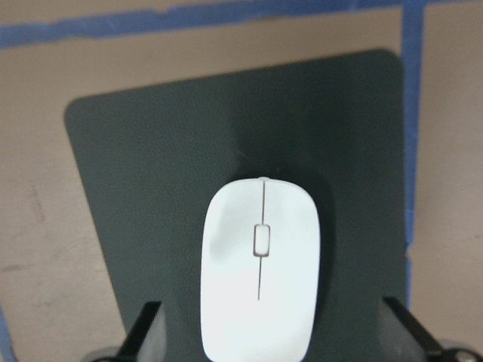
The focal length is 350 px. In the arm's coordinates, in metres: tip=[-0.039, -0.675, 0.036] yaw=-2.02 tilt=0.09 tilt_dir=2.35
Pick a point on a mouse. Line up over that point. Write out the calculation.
Mouse: at (260, 249)
Going straight down, the gripper lands at: (267, 293)
Offset right in the picture ≈ -0.003 m
Offset up in the picture ≈ 0.024 m
Picture right, in the arm's axes = (cos(yaw), sin(yaw)) = (cos(-2.02), sin(-2.02)) = (-0.434, -0.901)
Picture up, in the arm's axes = (-sin(yaw), cos(yaw)) = (0.901, -0.434)
Move = offset right × picture right + offset up × picture up = -0.003 × (-0.434, -0.901) + 0.024 × (0.901, -0.434) = (0.023, -0.008) m
Goal = tip + move = (-0.039, -0.675) + (0.023, -0.008) = (-0.016, -0.683) m
Distance to move = √(0.023² + (-0.008)²) = 0.024 m
Already lined up (within 0.02 m)? 0.024 ≥ 0.02, so no
